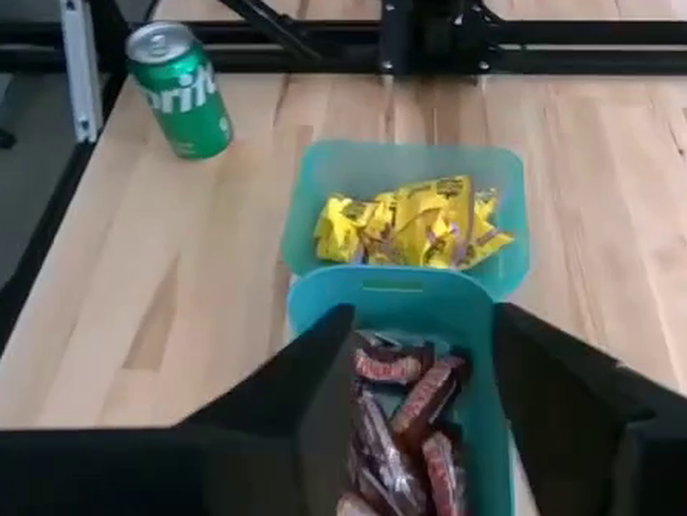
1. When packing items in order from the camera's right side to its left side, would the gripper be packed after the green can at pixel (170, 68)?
No.
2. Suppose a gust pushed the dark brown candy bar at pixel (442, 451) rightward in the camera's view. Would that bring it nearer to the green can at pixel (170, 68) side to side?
No.
